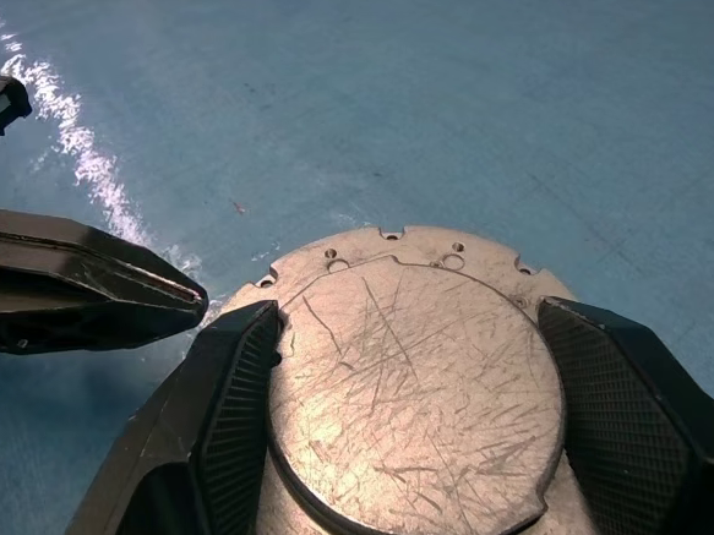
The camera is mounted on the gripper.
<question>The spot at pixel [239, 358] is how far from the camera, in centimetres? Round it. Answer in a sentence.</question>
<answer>The spot at pixel [239, 358] appears at a camera distance of 8 centimetres.</answer>
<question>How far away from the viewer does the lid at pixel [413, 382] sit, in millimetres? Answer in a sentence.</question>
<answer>Along the camera's viewing axis, the lid at pixel [413, 382] is 90 millimetres out.</answer>
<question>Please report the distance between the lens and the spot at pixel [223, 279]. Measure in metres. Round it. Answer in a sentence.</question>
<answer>The distance between the lens and the spot at pixel [223, 279] is 0.17 metres.</answer>
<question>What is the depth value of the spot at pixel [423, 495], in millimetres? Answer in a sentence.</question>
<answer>The z-distance from the camera to the spot at pixel [423, 495] is 76 millimetres.</answer>
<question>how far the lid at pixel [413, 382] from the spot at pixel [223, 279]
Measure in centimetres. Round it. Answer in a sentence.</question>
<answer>A straight line from the lid at pixel [413, 382] to the spot at pixel [223, 279] would be 10 centimetres long.</answer>
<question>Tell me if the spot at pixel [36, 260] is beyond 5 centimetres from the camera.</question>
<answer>yes</answer>
